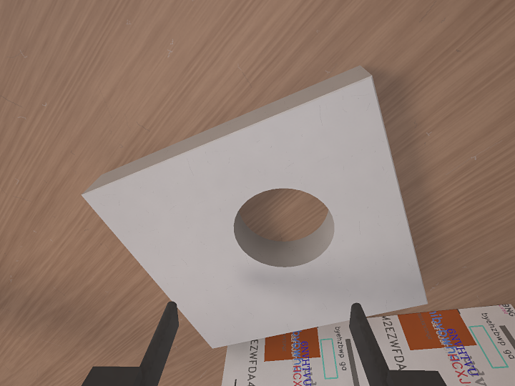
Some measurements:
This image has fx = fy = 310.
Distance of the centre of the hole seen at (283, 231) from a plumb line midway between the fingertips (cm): 2
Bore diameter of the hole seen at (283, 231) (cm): 4
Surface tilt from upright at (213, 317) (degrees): 90
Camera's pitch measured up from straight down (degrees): 32
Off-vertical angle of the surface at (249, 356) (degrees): 0
